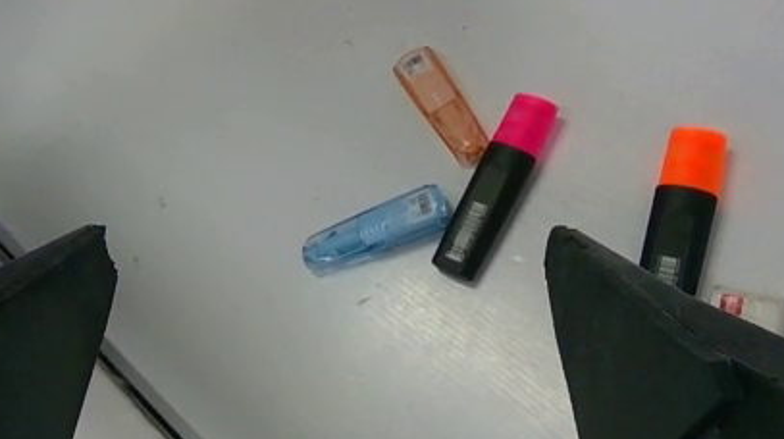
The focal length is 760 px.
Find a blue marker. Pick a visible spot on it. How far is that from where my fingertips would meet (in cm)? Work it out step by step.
Where the fingertips would meet: at (325, 246), depth ≈ 14.9 cm
Blue marker: at (413, 216), depth ≈ 39.8 cm
Forward = object depth − fingertip depth = 39.8 − 14.9 = 24.9 cm
Right of the fingertips ≈ 3.6 cm
Down from the fingertips ≈ 1.7 cm
Total distance = √(forward² + right² + down²) = √(24.9² + 3.6² + 1.7²) = 25.2 cm
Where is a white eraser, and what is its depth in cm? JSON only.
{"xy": [773, 309], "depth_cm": 30.7}
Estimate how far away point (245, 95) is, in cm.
50.9
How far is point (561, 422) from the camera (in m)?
0.33
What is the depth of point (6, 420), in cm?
10.6
